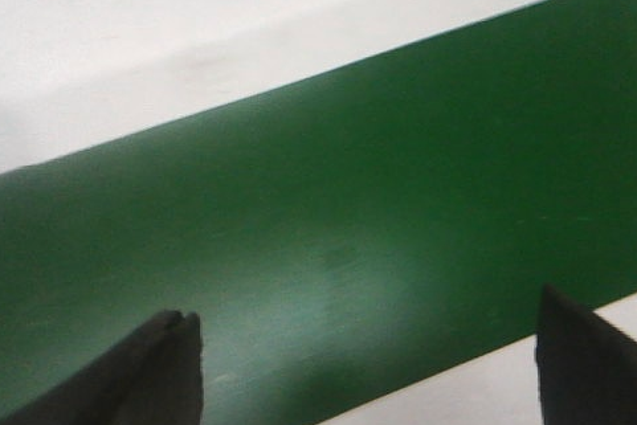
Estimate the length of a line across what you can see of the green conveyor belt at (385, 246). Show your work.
Real size ≈ 14.3 cm
Endpoints: (330, 73), (427, 375)
Apparent size = √((427 − 330)² + (375 − 73)²) = 317 px
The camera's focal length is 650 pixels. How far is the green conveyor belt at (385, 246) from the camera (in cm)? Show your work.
Depth = focal length × real size / apparent size = 650 × 14.3 / 317 = 29.3 cm
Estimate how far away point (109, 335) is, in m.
0.272
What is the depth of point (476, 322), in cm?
27.7
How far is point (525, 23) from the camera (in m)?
0.313
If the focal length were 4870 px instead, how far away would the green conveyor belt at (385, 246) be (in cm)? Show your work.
Depth = focal length × real size / apparent size = 4870 × 14.3 / 317 = 219.7 cm
